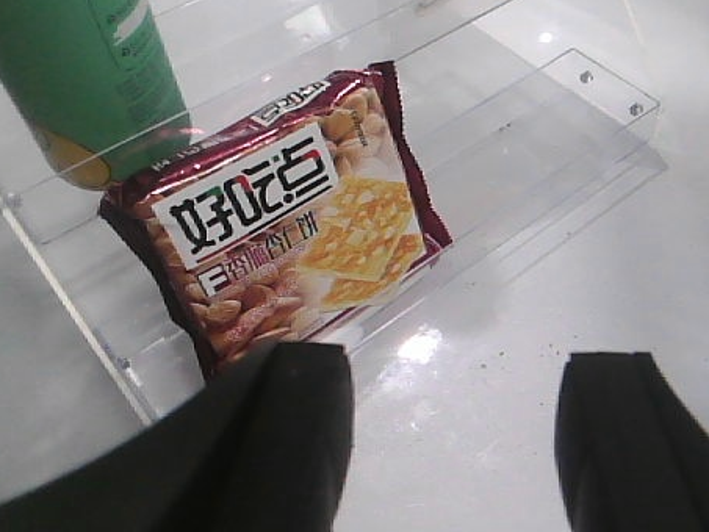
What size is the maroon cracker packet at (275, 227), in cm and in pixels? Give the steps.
True size ≈ 13.7 cm
Opposite edges: (160, 285), (414, 159)
Apparent size = √((414 - 160)² + (285 - 159)²) = 284 px
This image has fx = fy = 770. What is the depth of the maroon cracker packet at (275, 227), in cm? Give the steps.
Depth = focal length · true size / apparent size = 770 · 13.7 / 284 = 37.1 cm
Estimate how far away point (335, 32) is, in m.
0.597
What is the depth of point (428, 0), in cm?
41.9
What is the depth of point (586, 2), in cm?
62.1
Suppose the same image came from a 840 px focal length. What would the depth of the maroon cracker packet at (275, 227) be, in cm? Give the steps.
Depth = focal length · true size / apparent size = 840 · 13.7 / 284 = 40.5 cm
